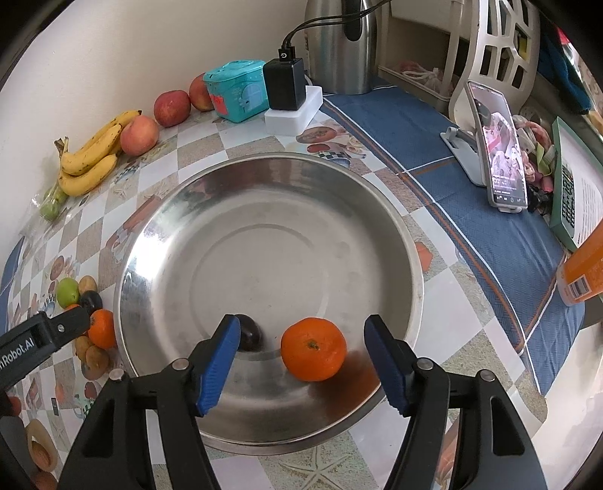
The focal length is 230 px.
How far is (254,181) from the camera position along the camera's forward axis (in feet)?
0.682

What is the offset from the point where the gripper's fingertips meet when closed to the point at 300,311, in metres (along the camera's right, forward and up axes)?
(-0.001, 0.035, -0.001)

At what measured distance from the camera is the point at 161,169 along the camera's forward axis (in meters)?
0.259

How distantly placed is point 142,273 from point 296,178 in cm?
16.3

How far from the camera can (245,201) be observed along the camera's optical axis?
0.211 m

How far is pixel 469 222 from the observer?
186 mm

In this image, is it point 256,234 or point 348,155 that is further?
point 348,155

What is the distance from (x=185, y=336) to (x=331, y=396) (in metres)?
0.118

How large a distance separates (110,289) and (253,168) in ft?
0.653

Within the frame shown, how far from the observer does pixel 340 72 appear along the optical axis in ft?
0.972

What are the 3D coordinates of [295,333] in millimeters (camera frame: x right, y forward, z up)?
(-3, 130, -43)

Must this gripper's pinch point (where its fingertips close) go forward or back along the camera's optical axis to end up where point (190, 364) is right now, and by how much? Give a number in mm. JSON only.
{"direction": "back", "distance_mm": 58}

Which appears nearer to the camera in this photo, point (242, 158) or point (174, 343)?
point (174, 343)

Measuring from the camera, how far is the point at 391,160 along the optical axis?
0.230m

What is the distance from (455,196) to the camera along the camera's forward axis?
203 mm

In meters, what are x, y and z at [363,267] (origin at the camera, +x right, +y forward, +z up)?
(0.048, 0.172, -0.006)

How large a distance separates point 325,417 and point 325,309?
0.251ft

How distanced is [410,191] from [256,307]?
0.181 metres

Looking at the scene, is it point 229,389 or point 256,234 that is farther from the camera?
point 256,234

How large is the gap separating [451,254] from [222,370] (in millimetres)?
193

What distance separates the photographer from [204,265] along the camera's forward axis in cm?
18.7

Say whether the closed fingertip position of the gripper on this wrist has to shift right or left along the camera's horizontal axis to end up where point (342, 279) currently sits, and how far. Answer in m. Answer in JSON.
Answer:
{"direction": "right", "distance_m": 0.031}

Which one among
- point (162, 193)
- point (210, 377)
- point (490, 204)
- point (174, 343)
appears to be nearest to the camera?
point (210, 377)

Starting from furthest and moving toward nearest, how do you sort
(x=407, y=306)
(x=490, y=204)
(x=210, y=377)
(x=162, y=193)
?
(x=162, y=193) > (x=490, y=204) > (x=407, y=306) > (x=210, y=377)

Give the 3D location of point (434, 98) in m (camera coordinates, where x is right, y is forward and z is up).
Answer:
(0.277, 0.331, 0.331)

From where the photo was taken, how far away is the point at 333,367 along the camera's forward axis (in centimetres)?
11.9

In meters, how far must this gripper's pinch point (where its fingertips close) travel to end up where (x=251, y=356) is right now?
0.053
